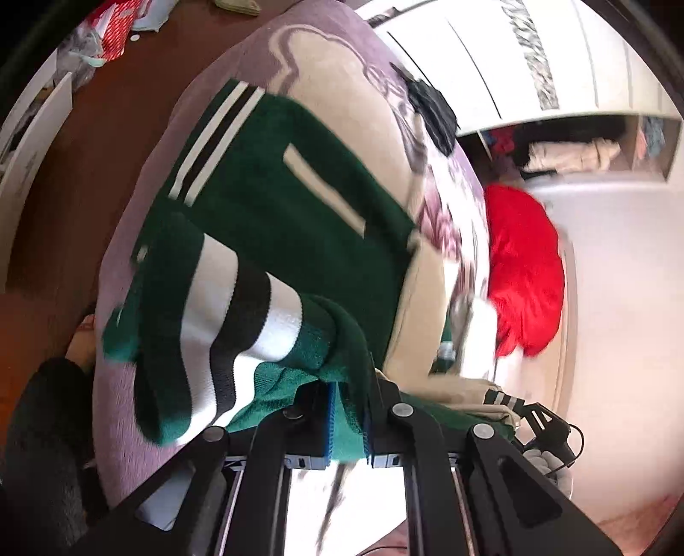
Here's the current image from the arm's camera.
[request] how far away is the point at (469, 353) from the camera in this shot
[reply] Estimated at 55.0 centimeters.
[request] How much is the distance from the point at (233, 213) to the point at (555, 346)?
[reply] Looks like 188.3 centimeters.
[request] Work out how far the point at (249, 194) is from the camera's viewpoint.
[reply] That's 20.3 centimeters.
